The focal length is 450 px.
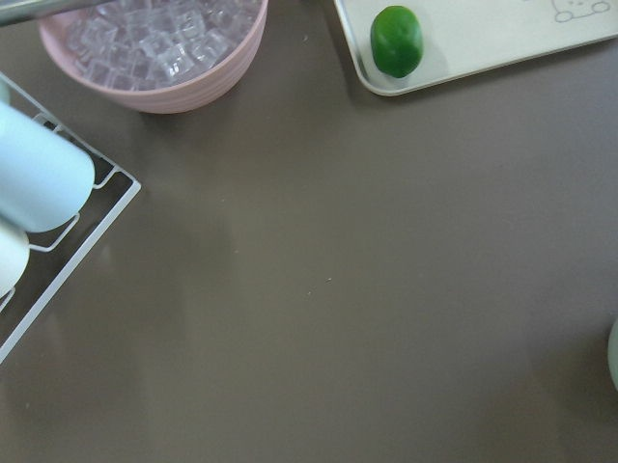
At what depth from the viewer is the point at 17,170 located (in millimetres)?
297

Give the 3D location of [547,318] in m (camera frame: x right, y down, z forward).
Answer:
(0.211, 0.075, 0.397)

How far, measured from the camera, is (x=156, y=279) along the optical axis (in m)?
0.415

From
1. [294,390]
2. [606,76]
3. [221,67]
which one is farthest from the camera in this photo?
[606,76]

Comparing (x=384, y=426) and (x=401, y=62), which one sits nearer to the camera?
(x=384, y=426)

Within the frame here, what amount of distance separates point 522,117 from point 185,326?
38.0 cm

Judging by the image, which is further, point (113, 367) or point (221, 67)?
point (113, 367)

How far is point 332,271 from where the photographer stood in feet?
1.353

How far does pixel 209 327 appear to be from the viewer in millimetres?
404

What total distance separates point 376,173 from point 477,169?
9.7 centimetres

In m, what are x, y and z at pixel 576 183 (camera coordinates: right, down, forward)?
(0.254, -0.048, 0.425)

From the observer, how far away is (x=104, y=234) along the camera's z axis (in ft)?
1.399

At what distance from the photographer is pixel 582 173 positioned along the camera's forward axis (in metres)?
0.427

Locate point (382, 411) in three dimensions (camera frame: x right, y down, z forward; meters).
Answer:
(0.063, 0.152, 0.384)

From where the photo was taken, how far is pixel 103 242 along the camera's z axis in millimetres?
425

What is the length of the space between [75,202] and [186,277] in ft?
0.390

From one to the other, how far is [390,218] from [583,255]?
0.584 feet

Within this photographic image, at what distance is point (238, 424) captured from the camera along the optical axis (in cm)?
38.5

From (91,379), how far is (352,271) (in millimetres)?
252

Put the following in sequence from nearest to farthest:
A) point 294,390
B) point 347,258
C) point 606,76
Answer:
1. point 294,390
2. point 347,258
3. point 606,76

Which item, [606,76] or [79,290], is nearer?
[79,290]

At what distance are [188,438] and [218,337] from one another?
8.7cm

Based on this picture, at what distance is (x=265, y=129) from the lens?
447 millimetres
